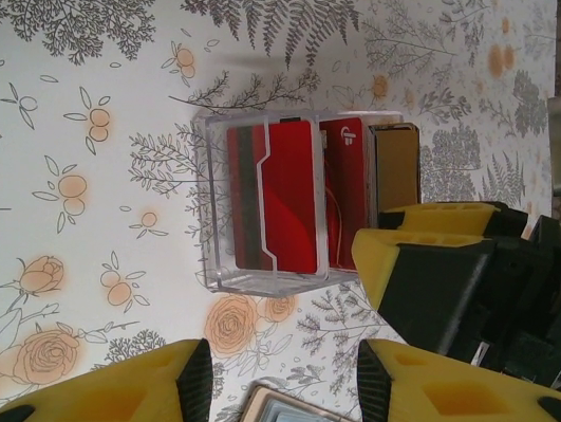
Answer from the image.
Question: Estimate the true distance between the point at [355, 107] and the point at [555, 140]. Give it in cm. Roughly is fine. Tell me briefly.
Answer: The point at [355, 107] and the point at [555, 140] are 19 cm apart.

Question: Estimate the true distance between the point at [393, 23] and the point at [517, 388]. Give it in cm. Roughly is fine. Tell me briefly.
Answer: The point at [393, 23] and the point at [517, 388] are 36 cm apart.

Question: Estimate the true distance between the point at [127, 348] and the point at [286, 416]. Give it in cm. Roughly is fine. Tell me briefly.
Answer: The point at [127, 348] and the point at [286, 416] are 13 cm apart.

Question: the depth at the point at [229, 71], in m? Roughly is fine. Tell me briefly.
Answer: Looking through the camera, the point at [229, 71] is about 0.25 m away.

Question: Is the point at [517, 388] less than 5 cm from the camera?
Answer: no

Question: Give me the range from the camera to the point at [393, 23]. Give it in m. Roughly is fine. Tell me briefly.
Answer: The point at [393, 23] appears at a camera distance of 0.36 m.

